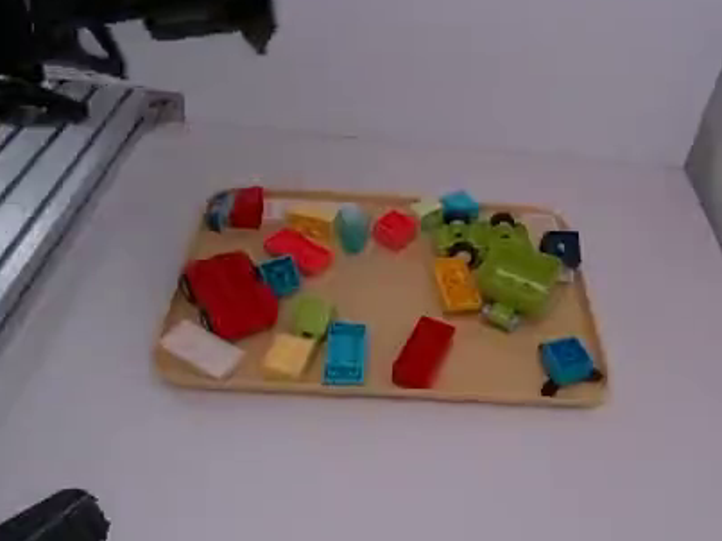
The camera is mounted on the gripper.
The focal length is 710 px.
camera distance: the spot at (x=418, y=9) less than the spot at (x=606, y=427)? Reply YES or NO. NO
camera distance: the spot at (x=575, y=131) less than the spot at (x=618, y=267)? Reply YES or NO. NO
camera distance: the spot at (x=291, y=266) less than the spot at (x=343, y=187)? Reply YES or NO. YES
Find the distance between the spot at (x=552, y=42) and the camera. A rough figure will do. roughly 77 cm
